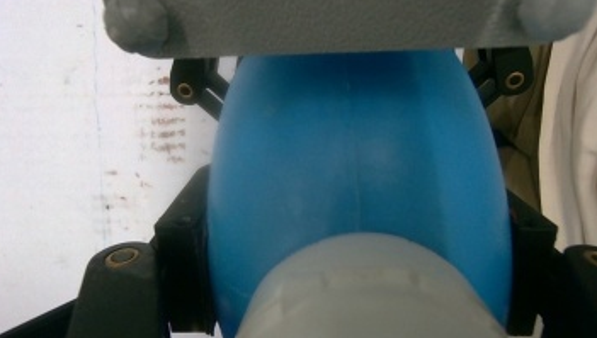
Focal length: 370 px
The surface at x=500, y=104 is how far from the surface at x=553, y=208?
Options: 6.9 cm | 20.5 cm | 11.9 cm | 4.0 cm
=> 11.9 cm
Give me the depth of the surface at x=553, y=208.
Options: 36.1 cm | 75.4 cm
=> 36.1 cm
The surface at x=577, y=226 and the surface at x=432, y=245: which of them is farther from the lens?
Options: the surface at x=432, y=245 | the surface at x=577, y=226
=> the surface at x=577, y=226
Camera-to-surface at x=500, y=104 range?
Options: 19.9 cm | 39.6 cm
=> 39.6 cm
What distance is there between the surface at x=164, y=111 and the surface at x=148, y=153?
Options: 15.1 cm | 7.7 cm | 3.9 cm
=> 3.9 cm
